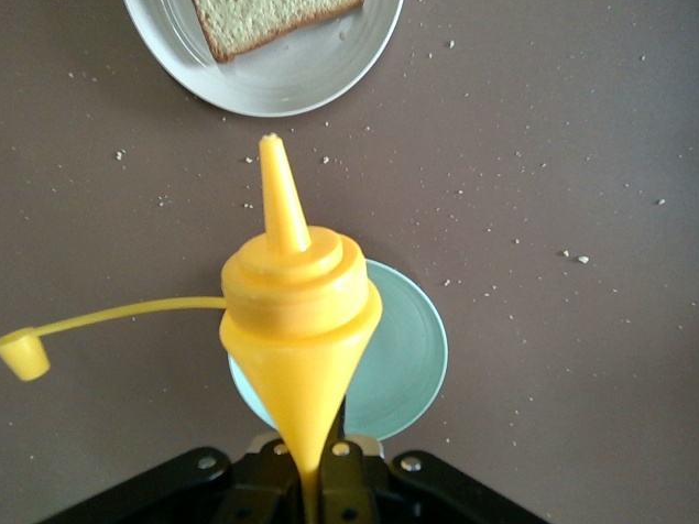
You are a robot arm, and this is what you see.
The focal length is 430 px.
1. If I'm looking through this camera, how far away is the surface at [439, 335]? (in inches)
14.9
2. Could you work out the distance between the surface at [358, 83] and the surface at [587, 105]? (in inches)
7.2
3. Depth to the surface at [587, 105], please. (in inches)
13.2
